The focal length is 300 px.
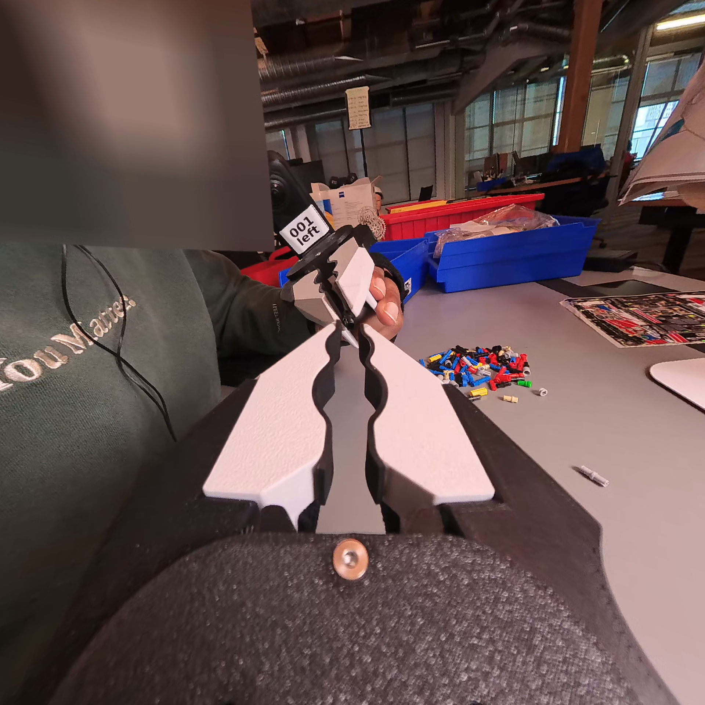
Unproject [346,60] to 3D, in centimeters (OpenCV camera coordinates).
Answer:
(-9.2, -443.1, 448.6)

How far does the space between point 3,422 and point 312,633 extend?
18.4 cm

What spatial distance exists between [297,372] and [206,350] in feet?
0.815

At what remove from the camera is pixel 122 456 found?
18.6 cm

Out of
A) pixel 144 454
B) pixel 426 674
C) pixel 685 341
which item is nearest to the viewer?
pixel 426 674

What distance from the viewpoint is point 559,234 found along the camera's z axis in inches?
21.33

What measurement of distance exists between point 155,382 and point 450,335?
0.368m

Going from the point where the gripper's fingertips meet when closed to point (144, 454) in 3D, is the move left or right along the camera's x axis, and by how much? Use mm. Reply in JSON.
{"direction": "left", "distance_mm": 144}

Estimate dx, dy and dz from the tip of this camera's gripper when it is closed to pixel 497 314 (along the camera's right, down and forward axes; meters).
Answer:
(0.236, -0.048, 0.330)

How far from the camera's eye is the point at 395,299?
9.05 inches

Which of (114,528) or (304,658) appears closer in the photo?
(304,658)

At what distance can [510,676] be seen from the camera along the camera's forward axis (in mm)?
38

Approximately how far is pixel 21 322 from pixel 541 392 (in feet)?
1.256

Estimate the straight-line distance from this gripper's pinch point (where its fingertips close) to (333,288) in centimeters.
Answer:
8.0

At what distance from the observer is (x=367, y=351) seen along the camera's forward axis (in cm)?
12.2

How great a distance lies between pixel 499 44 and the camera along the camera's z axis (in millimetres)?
4419

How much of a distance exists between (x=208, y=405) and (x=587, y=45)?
17.015 feet

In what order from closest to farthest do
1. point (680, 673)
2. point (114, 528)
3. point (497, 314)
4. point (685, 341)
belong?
point (680, 673) → point (114, 528) → point (685, 341) → point (497, 314)

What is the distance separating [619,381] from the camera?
293 millimetres

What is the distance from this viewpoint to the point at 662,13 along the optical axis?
11.385ft

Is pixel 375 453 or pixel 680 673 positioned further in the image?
pixel 680 673

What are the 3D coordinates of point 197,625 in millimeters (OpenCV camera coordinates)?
(-22, 39, 42)

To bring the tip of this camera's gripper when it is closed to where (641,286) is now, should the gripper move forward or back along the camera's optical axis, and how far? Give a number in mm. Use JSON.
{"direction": "forward", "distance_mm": 341}

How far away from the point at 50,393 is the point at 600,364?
0.458 meters

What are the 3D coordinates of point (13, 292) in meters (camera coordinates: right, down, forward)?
(-0.175, -0.031, 0.153)

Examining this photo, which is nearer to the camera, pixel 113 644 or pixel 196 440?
pixel 113 644

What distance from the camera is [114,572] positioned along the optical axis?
5.1cm
